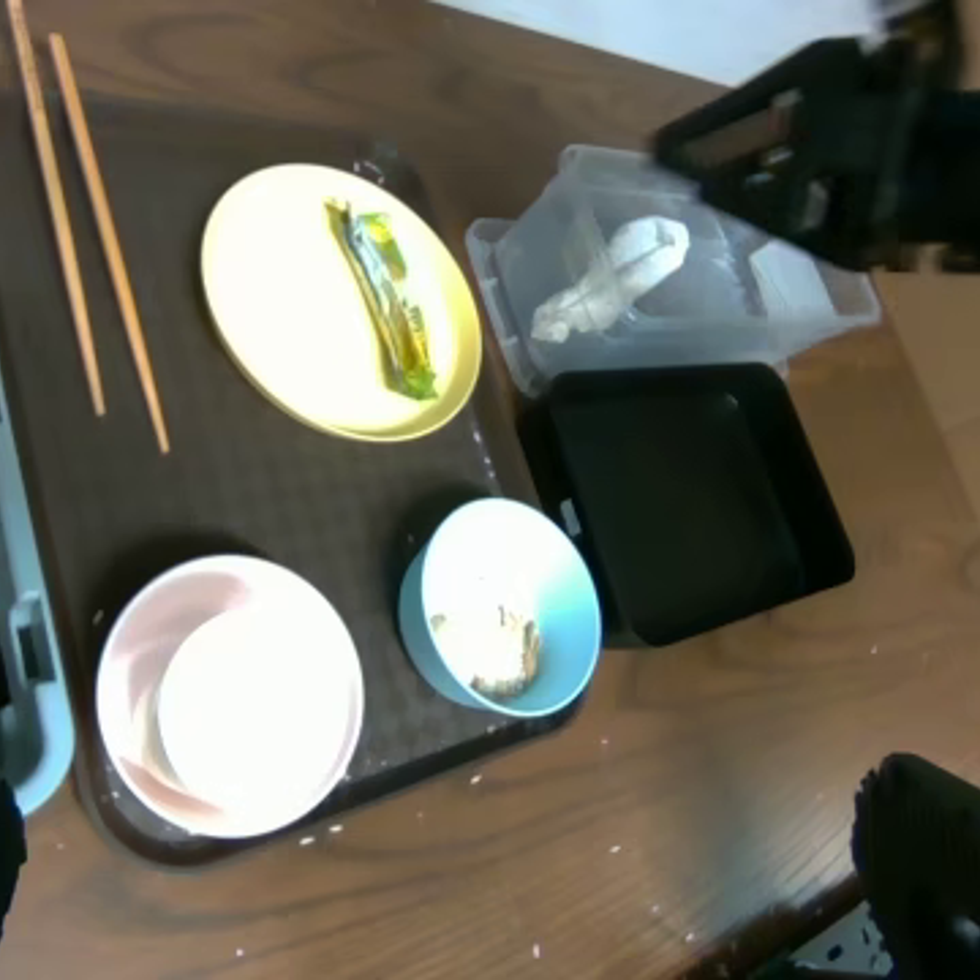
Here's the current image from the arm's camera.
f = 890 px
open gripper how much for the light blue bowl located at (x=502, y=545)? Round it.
12 cm

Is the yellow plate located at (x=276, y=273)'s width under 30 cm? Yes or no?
yes

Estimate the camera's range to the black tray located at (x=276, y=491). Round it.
47 cm

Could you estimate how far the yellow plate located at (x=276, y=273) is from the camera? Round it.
52 cm

